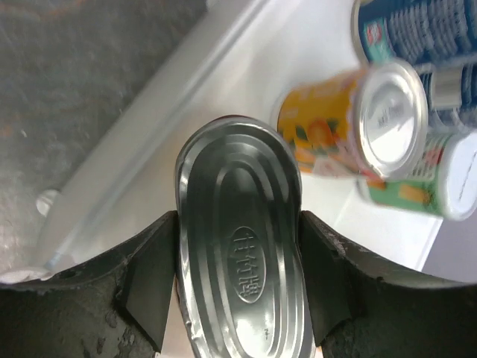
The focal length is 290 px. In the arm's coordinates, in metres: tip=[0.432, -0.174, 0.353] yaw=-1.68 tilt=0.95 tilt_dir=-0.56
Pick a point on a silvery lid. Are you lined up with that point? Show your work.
Silvery lid: at (390, 111)
Where the gripper would land if it went straight down: (238, 216)
Error right in the image ≈ 0.081 m
Error up in the image ≈ 0.055 m
Image right, in the arm's axes = (cos(yaw), sin(yaw)) = (cos(-1.68), sin(-1.68)) = (-0.109, -0.994)
Image up, in the arm's axes = (-sin(yaw), cos(yaw)) = (0.994, -0.109)
Move = error right × image right + error up × image up = 0.081 × (-0.109, -0.994) + 0.055 × (0.994, -0.109) = (0.046, -0.087) m
Target = tip + move = (0.432, -0.174) + (0.046, -0.087) = (0.478, -0.261) m
Length of the move = √(0.046² + (-0.087)²) = 0.098 m
Lined up (within 0.02 m)? 0.098 ≥ 0.02, so no
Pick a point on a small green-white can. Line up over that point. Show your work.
Small green-white can: at (440, 188)
Where the gripper would land if it went straight down: (238, 216)
Error right in the image ≈ 0.145 m
Error up in the image ≈ 0.009 m
Image right, in the arm's axes = (cos(yaw), sin(yaw)) = (cos(-1.68), sin(-1.68)) = (-0.109, -0.994)
Image up, in the arm's axes = (-sin(yaw), cos(yaw)) = (0.994, -0.109)
Move = error right × image right + error up × image up = 0.145 × (-0.109, -0.994) + 0.009 × (0.994, -0.109) = (-0.007, -0.145) m
Target = tip + move = (0.432, -0.174) + (-0.007, -0.145) = (0.425, -0.319) m
Length of the move = √((-0.007)² + (-0.145)²) = 0.145 m
Lined up to begin with (within 0.02 m)? 0.145 ≥ 0.02, so no
